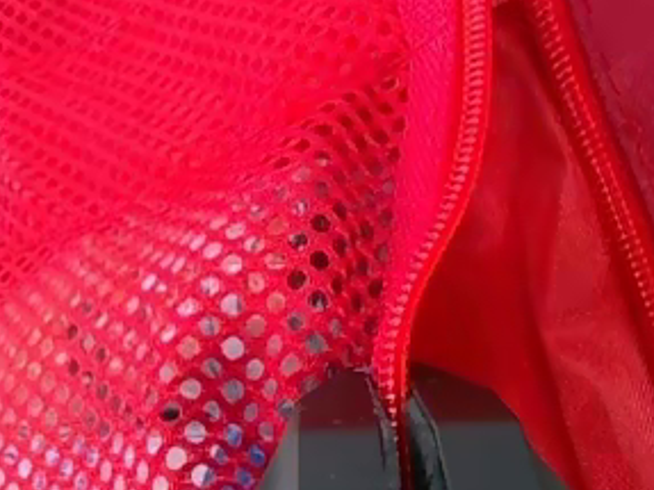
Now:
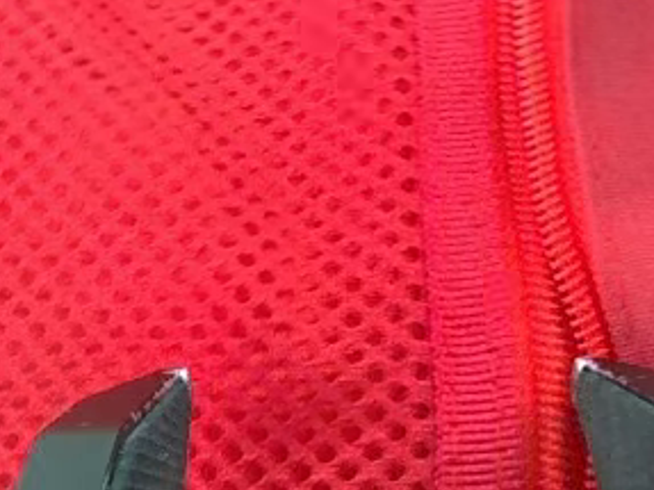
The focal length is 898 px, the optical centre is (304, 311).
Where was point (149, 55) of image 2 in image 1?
out of view
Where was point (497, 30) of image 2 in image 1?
out of view
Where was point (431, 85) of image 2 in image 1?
out of view
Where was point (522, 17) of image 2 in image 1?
out of view
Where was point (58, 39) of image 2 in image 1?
out of view
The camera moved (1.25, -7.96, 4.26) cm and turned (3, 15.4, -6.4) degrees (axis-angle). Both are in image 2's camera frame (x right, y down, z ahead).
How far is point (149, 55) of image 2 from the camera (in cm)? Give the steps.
Match in image 1: out of view, so can't triangulate
Estimated depth ≈ 14.1 cm
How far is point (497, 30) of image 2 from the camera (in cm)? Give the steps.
Match in image 1: out of view, so can't triangulate
Estimated depth ≈ 12.5 cm
